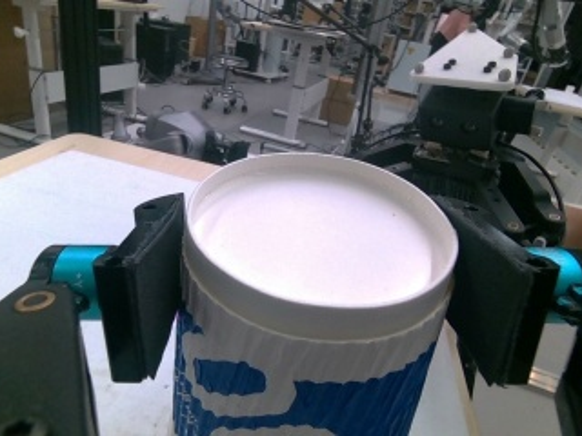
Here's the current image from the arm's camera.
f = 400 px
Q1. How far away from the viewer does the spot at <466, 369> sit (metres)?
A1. By my estimate, the spot at <466, 369> is 0.319 metres from the camera.

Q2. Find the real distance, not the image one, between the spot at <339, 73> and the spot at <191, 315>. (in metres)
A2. Between the spot at <339, 73> and the spot at <191, 315>, the distance is 3.733 metres.

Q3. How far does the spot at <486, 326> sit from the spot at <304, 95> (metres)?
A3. In the real scene, the spot at <304, 95> and the spot at <486, 326> are separated by 2.749 metres, point to point.

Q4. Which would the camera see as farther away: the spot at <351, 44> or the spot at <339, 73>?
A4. Of the two, the spot at <351, 44> and the spot at <339, 73>, the farther is the spot at <339, 73>.

